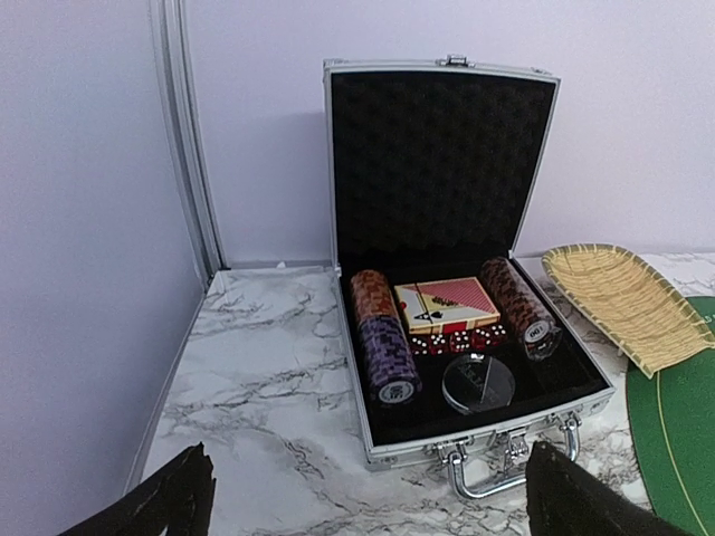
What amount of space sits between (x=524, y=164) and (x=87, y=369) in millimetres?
425

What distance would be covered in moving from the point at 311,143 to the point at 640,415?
0.43m

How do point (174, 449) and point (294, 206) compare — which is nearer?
point (174, 449)

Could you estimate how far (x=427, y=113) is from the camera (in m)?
0.29

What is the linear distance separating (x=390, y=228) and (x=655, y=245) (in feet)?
1.52

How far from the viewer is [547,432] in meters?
0.26

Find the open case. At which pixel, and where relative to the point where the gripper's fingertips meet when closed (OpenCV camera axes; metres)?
[447,257], offset (0.088, -0.072, 0.302)

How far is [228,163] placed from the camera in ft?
1.33

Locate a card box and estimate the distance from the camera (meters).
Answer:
(447,304), 0.354 meters

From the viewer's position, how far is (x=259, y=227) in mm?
458

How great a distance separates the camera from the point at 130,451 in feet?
0.89

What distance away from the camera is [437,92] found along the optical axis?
27.3 centimetres

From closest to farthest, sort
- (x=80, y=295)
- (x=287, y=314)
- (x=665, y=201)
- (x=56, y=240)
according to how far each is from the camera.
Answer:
1. (x=56, y=240)
2. (x=80, y=295)
3. (x=287, y=314)
4. (x=665, y=201)

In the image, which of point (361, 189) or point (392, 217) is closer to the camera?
point (361, 189)

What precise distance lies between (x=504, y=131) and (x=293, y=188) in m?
0.24

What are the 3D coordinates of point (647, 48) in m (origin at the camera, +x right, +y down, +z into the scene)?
(0.349, -0.279, 0.314)

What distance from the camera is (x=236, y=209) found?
44.2cm

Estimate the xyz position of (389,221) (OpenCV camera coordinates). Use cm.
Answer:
(2.5, -5.3, 36.6)

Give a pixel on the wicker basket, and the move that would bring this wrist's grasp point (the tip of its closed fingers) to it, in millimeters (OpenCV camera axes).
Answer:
(626, 296), offset (317, -28, 289)

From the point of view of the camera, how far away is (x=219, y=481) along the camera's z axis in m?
0.23

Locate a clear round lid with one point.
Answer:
(478, 382)
